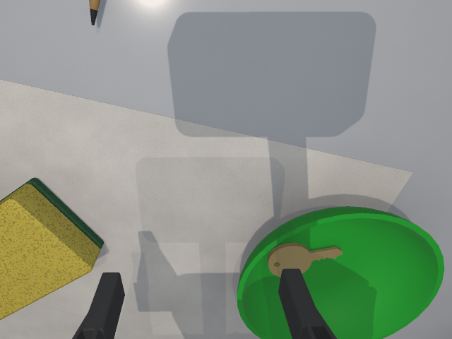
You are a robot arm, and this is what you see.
Question: How big is the sideways gap from the hand to the key, and which way? (Unit: centimetres)
Answer: 6.2 centimeters right.

Question: From the wrist camera's point of view, how high or low is the bowl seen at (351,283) relative to the gripper's aim? (Unit: centimetres)
Answer: 5.1 centimeters down.

Question: Please state the horizontal and vertical adjustment that aligns the gripper's axis with pixel (3,289). (Unit: centimetres)
Answer: 11.8 centimeters left and 3.2 centimeters down.

Question: Side offset from my fingertips to the bowl? (Unit: centimetres)
Answer: 10.5 centimeters right.

Question: What move in the plane at right angles to the fingers makes the tool tip face pixel (448,323) head-on? (Unit: centimetres)
Answer: 19.8 centimeters right and 10.2 centimeters down.

